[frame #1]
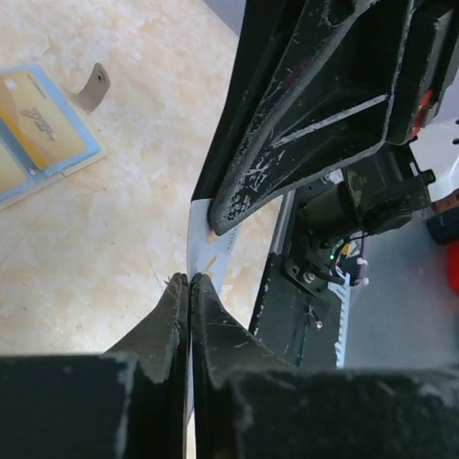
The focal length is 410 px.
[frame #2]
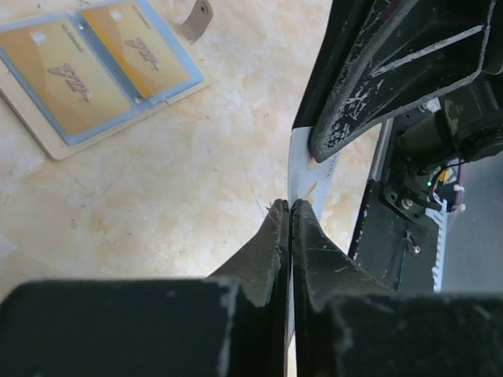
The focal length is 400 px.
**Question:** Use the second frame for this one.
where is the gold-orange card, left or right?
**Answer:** left

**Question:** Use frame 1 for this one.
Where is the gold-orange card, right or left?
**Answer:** left

